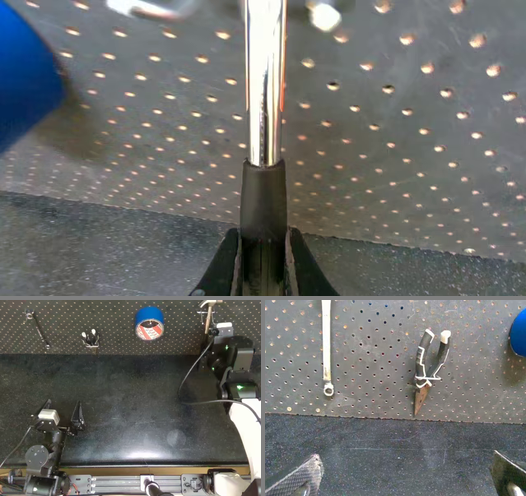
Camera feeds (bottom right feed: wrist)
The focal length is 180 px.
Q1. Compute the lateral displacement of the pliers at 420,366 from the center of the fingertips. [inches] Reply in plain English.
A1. The left/right displacement of the pliers at 420,366 relative to the tool tip is 0.7 in to the right.

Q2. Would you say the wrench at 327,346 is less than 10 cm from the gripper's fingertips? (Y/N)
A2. N

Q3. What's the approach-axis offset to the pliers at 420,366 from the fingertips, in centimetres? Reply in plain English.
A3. Depth-wise, along the approach, the pliers at 420,366 lies in front of the fingers by 21.5 cm.

